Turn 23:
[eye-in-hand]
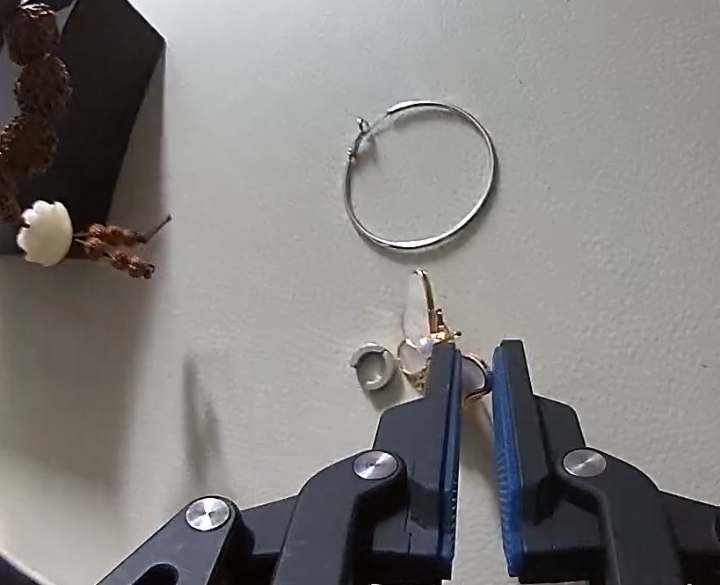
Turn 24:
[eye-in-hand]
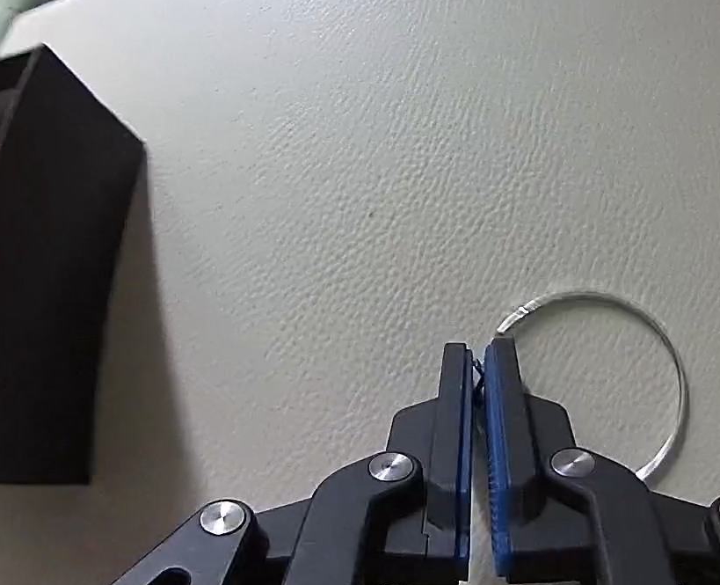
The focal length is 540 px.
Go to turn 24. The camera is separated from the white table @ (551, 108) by 13.6 centimetres.
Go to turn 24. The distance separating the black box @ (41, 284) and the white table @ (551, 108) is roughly 14.7 centimetres.
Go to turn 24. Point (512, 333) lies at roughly 12.5 centimetres from the camera.
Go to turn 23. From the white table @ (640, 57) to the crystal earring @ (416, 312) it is 10.6 centimetres.
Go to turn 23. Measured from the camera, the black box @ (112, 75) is 21.8 centimetres away.
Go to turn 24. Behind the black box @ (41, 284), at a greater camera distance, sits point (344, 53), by 3.4 centimetres.
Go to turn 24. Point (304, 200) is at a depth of 14.9 centimetres.
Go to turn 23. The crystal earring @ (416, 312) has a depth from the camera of 15.3 centimetres.
